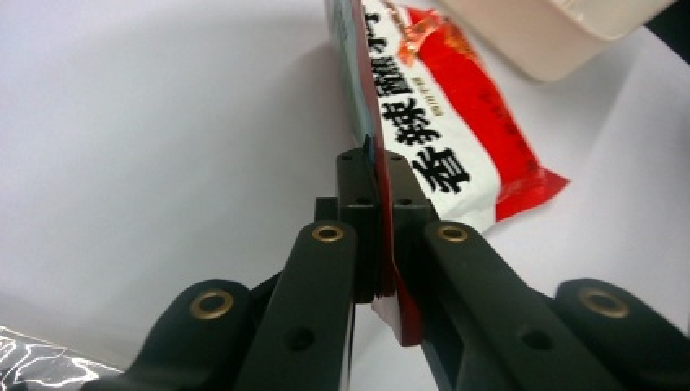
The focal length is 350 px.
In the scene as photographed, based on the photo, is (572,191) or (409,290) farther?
(572,191)

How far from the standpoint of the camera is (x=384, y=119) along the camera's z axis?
0.183 meters

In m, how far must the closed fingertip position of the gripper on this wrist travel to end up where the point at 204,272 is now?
0.076

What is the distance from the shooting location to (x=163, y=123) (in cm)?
15.8

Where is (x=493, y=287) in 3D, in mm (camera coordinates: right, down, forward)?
(26, 16, 60)

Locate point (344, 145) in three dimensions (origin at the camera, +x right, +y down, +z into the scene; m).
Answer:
(0.000, -0.026, 0.186)

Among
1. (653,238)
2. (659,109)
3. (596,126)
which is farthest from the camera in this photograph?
(659,109)

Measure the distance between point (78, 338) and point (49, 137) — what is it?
0.261ft

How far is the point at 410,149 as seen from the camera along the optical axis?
0.178 m

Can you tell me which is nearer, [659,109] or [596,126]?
[596,126]

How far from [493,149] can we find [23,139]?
0.704 feet

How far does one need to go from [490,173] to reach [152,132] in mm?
166

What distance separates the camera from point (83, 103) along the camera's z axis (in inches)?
5.88

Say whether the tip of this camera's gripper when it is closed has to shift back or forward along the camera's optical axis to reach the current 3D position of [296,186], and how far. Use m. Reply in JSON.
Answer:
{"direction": "forward", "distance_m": 0.059}

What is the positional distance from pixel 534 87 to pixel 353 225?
24.2cm

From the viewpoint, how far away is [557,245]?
0.681ft

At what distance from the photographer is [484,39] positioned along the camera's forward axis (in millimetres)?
263

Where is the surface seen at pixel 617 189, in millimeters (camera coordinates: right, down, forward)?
(193, -4, 248)

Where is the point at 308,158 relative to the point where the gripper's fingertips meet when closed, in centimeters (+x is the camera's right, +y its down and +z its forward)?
(-2.3, -1.4, 6.7)

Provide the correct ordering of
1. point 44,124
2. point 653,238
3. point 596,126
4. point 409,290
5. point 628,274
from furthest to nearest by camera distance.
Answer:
point 596,126 → point 653,238 → point 628,274 → point 44,124 → point 409,290

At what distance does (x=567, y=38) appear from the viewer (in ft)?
0.726

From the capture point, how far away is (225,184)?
6.13 inches

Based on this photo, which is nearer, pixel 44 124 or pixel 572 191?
pixel 44 124

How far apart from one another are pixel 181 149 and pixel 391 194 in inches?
4.33

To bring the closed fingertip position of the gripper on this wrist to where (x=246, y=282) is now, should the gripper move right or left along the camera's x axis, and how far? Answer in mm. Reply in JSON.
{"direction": "left", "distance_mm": 44}

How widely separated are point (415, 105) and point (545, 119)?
12.0cm

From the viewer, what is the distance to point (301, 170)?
6.74 inches
